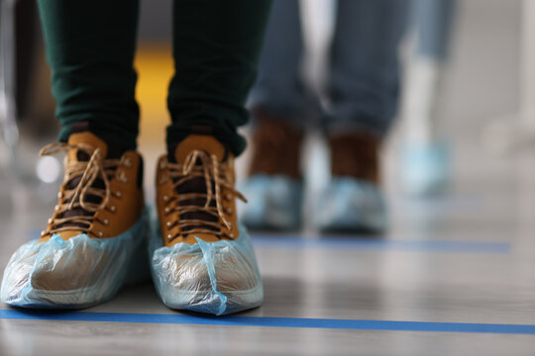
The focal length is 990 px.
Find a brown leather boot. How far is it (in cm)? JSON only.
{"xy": [203, 231], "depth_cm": 106.8}
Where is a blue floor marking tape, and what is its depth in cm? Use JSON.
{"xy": [380, 244], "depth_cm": 148.1}
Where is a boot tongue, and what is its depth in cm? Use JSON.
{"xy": [76, 180], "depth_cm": 108.5}
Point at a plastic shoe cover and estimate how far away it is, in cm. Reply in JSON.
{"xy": [207, 275], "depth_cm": 100.7}
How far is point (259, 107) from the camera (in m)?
1.646
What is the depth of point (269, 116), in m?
1.644
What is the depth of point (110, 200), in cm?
108.5
